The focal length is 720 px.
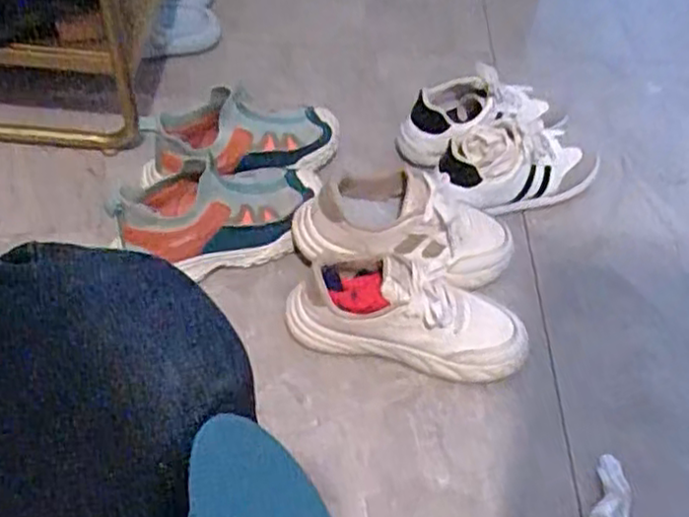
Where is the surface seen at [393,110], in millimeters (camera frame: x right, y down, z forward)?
(89, -269, 1315)

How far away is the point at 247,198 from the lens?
77.9 centimetres

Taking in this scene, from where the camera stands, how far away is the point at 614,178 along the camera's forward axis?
3.099 ft

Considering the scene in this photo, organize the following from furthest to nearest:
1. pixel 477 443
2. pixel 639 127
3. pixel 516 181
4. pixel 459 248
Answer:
pixel 639 127 > pixel 516 181 > pixel 459 248 > pixel 477 443

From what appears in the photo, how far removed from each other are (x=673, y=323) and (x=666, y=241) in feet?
0.43

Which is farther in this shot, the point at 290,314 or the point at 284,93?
the point at 284,93

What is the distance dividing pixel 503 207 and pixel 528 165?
5.7 cm

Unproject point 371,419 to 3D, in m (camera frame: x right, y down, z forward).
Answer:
(0.026, 0.159, 0.711)

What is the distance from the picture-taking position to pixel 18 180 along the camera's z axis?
3.142 feet

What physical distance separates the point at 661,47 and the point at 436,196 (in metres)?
0.66

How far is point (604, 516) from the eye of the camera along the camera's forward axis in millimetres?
651

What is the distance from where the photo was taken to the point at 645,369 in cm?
78.7

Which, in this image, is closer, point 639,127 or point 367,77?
point 639,127

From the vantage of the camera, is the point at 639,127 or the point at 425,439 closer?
the point at 425,439

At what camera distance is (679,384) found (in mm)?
769

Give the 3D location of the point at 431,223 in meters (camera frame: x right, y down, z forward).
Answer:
(0.091, -0.037, 0.757)

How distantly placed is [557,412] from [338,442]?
22.3cm

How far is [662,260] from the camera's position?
90.2cm

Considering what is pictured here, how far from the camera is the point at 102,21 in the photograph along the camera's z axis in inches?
31.65

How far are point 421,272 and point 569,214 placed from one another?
29.3cm

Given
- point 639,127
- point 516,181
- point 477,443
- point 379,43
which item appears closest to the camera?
point 477,443

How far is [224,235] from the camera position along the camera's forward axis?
766 mm

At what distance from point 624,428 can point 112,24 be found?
70.3 cm
